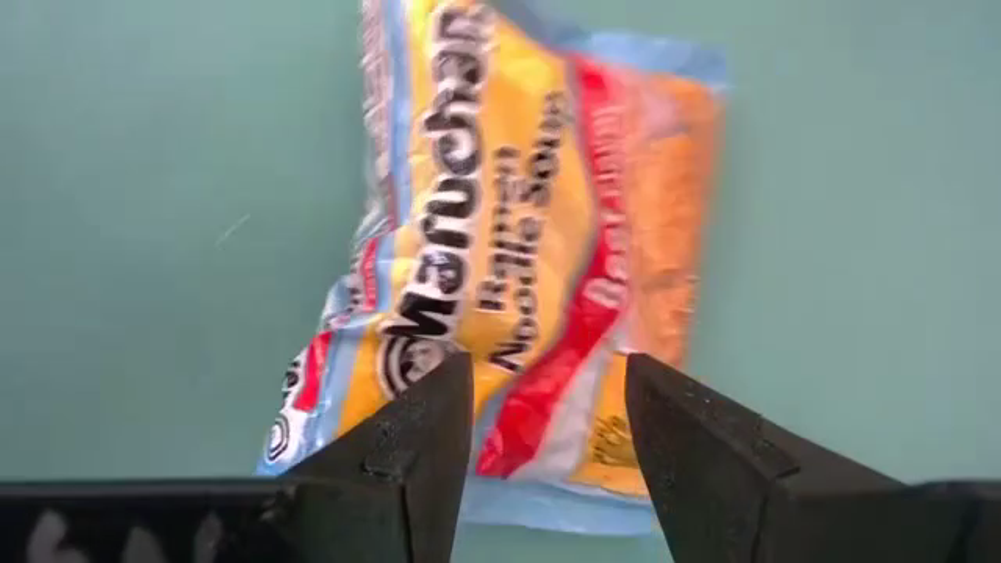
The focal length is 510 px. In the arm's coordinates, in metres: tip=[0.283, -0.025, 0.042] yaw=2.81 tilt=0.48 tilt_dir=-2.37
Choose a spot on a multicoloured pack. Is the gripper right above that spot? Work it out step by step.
Multicoloured pack: pixel (491, 171)
Where the gripper would land: (534, 369)
Offset right in the picture ≈ -0.013 m
Offset up in the picture ≈ 0.044 m
Picture right, in the arm's axes = (cos(yaw), sin(yaw)) = (cos(2.81), sin(2.81)) = (-0.946, 0.326)
Picture up, in the arm's axes = (-sin(yaw), cos(yaw)) = (-0.326, -0.946)
Move = offset right · picture right + offset up · picture up = -0.013 · (-0.946, 0.326) + 0.044 · (-0.326, -0.946) = (-0.002, -0.046) m
Goal = tip + move = (0.283, -0.025) + (-0.002, -0.046) = (0.281, -0.071) m
Length of the move = √((-0.002)² + (-0.046)²) = 0.046 m
Lined up (within 0.02 m)? 0.046 ≥ 0.02, so no
